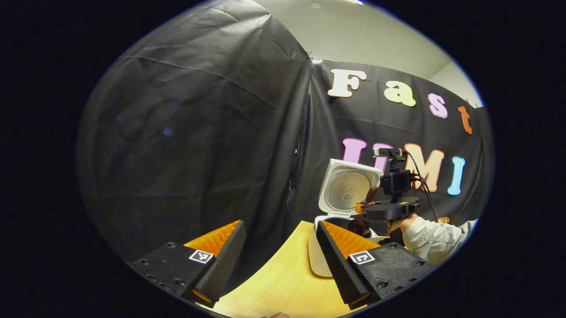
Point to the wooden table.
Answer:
(283, 283)

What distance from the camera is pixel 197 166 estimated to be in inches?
12.80

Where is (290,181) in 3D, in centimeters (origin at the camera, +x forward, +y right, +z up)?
(93.4, 5.5, -15.5)

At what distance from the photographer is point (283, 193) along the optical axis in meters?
0.864

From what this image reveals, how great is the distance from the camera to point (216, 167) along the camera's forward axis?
1.266 feet

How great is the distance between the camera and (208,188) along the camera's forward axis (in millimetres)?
376

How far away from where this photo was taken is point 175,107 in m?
0.224

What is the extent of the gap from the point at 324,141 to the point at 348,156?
0.614ft

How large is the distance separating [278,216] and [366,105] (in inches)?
41.02

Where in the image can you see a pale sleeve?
(435, 241)

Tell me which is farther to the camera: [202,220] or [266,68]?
[266,68]

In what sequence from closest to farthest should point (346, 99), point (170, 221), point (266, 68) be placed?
1. point (170, 221)
2. point (266, 68)
3. point (346, 99)

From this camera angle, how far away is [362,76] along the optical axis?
2.509 ft

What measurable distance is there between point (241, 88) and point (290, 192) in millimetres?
781

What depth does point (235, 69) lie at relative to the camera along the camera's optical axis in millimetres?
324

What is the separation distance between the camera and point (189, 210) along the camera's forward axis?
31.6cm

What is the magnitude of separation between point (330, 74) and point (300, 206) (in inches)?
46.06

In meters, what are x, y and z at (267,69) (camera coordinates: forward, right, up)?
(0.465, -0.061, 0.425)

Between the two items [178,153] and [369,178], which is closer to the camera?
[178,153]
